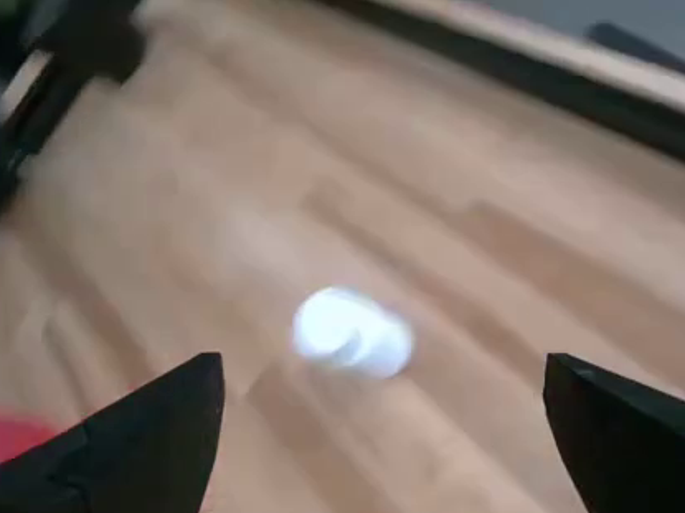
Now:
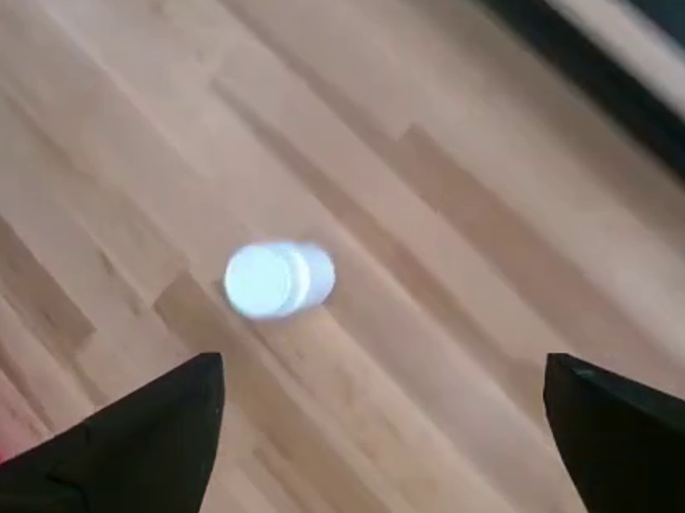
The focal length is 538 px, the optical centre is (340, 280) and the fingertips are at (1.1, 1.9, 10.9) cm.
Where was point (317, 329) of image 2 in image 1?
[397, 399]
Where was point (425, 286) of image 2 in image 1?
[505, 343]
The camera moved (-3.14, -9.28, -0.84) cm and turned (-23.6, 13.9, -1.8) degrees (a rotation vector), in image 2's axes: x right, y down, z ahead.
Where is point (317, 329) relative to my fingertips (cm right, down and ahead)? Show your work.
Same point in image 1: (397, 399)
Lens distortion: small
With the camera's turn undone = (397, 399) rotated by (23.6, -13.9, 1.8) degrees = (264, 173)
Shift in y = 173 − 329 = -156 px
Pixels from centre = 173 − 280 = -107 px
Depth = (focal length × move down − pixels from centre × move ahead) / shift = (538 × (-9.28) − (-107) × (-0.84)) / (-156) = (-4992.64 − 89.88) / (-156) = -5082.52 / (-156) = 32.6 cm
Right of the camera = (x − centre x) × depth / focal length = (317 − 340) × 32.6 / 538 = -1.4 cm
Down from the camera = (y − centre y) × depth / focal length = (329 − 280) × 32.6 / 538 = 3.0 cm
Offset = (right, down, depth) − fingertips = (-1.4, 3.0, 32.6) − (1.1, 1.9, 10.9) = (-2.5, 1.1, 21.7) cm
Between the fingers? no
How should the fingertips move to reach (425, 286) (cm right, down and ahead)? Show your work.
Same point in image 1: (505, 343)
Lens distortion: small
With the camera's turn undone = (505, 343) rotated by (23.6, -13.9, 1.8) degrees = (373, 121)
Shift in y = 121 − 286 = -165 px
Pixels from centre = 121 − 280 = -159 px
Depth = (focal length × move down − pixels from centre × move ahead) / shift = (538 × (-9.28) − (-159) × (-0.84)) / (-165) = (-4992.64 − 133.56) / (-165) = -5126.2 / (-165) = 31.1 cm
Right of the camera = (x − centre x) × depth / focal length = (425 − 340) × 31.1 / 538 = 4.9 cm
Down from the camera = (y − centre y) × depth / focal length = (286 − 280) × 31.1 / 538 = 0.3 cm
Offset = (right, down, depth) − fingertips = (4.9, 0.3, 31.1) − (1.1, 1.9, 10.9) = (3.8, -1.6, 20.2) cm
Between the fingers? no
